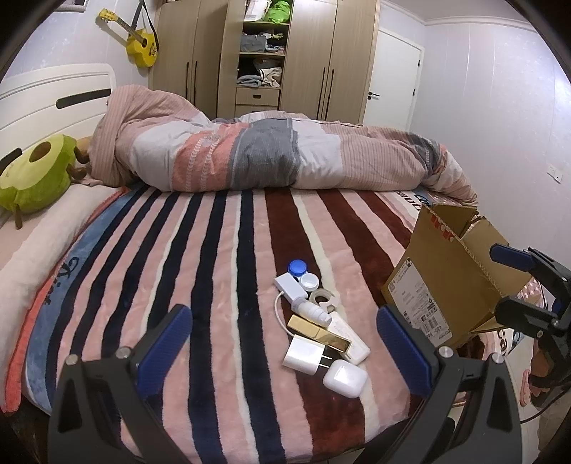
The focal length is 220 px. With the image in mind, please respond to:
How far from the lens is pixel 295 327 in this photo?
0.914 feet

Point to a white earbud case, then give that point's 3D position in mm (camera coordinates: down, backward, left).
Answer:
(344, 377), at (165, -222, -73)

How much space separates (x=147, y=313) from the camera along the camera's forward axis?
271 millimetres

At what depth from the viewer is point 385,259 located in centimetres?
40.4

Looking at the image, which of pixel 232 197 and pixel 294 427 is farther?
pixel 232 197

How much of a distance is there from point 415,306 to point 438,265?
0.08 metres

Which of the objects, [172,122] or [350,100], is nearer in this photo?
[172,122]

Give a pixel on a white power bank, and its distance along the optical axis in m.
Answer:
(357, 351), 0.253 m

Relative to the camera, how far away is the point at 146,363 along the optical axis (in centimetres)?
6.3

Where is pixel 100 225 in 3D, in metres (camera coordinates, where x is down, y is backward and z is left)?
(-0.042, -0.410, 0.469)

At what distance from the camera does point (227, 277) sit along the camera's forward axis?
1.142 feet

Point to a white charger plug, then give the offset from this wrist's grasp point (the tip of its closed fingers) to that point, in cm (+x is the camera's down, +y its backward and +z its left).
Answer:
(302, 355), offset (10.2, -10.9, -2.2)

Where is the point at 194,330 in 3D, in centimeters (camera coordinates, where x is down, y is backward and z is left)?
(12.3, -26.7, 12.5)

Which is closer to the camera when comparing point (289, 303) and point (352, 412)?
point (352, 412)

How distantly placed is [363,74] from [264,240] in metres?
2.19

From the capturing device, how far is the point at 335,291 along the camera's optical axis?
13.53 inches

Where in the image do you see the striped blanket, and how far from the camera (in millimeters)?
(221, 285), 334 millimeters

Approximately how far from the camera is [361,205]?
0.59 meters

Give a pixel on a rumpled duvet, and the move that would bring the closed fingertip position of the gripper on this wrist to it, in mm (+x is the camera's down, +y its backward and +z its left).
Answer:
(285,153), offset (-273, -424, -3)

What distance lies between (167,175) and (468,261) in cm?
64.9

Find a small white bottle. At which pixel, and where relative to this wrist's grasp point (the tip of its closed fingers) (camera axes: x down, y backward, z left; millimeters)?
[312, 311], offset (60, -154, -38)

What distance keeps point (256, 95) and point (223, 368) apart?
2.14 m

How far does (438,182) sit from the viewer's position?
0.75 metres
